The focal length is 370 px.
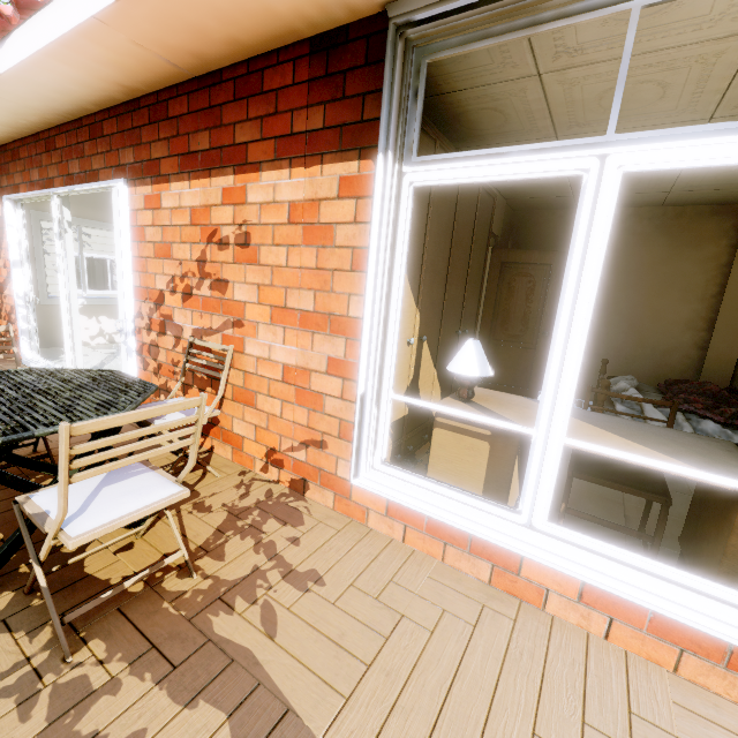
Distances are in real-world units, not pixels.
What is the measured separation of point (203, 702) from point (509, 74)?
3494 millimetres

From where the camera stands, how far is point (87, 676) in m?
1.30

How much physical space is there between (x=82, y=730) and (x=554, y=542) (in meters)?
1.86

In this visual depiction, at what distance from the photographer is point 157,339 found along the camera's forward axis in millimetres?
3223

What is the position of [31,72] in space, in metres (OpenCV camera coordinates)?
(-2.40, -2.12, 2.63)

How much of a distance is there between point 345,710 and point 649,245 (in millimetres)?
6156

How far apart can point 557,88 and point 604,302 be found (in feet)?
12.5

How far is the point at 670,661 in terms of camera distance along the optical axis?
1.50 meters

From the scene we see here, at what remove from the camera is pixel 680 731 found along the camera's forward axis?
1.30 metres

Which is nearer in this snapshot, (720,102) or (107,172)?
(720,102)

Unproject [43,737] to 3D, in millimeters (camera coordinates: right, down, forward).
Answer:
(-995, 1125, 1127)

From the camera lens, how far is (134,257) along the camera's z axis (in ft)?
10.6

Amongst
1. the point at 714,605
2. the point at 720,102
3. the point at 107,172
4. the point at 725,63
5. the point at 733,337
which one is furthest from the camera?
the point at 733,337

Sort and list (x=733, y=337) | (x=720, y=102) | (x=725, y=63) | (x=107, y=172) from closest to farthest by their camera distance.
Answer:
1. (x=725, y=63)
2. (x=720, y=102)
3. (x=107, y=172)
4. (x=733, y=337)

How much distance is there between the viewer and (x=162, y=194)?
2.89 m

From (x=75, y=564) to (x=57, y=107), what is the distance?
376 centimetres

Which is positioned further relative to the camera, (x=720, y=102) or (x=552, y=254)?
(x=552, y=254)

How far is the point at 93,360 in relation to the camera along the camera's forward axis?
216 inches

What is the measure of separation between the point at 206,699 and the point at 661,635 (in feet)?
5.80

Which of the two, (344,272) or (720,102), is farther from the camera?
(720,102)

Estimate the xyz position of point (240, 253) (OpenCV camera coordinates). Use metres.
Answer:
(-0.88, -0.79, 2.52)

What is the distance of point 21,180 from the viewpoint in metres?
4.31

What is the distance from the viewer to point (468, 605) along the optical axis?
174cm
